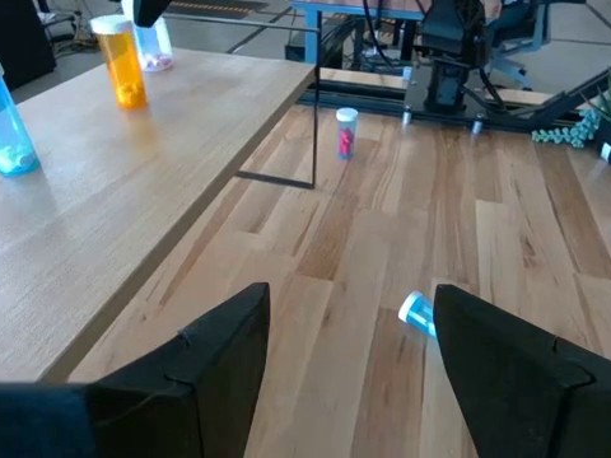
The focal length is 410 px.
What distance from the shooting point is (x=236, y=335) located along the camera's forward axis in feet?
0.25

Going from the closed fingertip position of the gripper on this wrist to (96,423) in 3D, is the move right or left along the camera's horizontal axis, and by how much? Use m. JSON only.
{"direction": "left", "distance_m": 0.032}

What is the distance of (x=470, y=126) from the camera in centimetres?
62.6

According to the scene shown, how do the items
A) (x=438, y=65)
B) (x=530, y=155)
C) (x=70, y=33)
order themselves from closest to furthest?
(x=530, y=155) → (x=438, y=65) → (x=70, y=33)

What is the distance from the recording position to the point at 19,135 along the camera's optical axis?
0.809 ft

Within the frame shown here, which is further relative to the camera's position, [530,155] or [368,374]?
[530,155]

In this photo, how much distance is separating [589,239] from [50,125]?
0.51 metres

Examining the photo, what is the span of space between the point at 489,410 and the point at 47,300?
0.571 ft

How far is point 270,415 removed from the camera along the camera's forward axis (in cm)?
28.4

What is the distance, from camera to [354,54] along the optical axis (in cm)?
270.0

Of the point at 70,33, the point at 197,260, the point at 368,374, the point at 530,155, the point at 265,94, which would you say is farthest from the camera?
the point at 70,33

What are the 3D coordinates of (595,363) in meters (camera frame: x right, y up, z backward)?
(0.047, -0.022, -0.063)

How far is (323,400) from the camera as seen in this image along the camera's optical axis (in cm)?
29.3

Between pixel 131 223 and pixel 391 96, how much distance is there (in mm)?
571

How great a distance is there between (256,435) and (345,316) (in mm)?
121

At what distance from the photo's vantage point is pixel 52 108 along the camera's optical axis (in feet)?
1.07

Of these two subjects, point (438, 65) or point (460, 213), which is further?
point (438, 65)

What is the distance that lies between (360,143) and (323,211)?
0.18 m

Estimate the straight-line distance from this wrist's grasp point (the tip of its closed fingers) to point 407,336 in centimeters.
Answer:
24.6

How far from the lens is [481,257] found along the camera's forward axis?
1.335ft

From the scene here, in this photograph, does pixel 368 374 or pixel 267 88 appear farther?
pixel 267 88

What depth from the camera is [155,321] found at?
1.142ft

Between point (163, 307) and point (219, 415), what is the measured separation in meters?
0.31

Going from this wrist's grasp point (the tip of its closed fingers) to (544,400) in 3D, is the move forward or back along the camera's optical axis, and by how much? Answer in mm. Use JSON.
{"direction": "back", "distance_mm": 46}

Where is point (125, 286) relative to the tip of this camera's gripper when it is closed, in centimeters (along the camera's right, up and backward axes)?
(-9.5, -0.6, -7.7)

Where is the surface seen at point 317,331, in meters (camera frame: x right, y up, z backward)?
(0.010, -0.085, -0.340)

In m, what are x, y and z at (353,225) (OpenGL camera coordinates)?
(0.052, 0.003, -0.447)
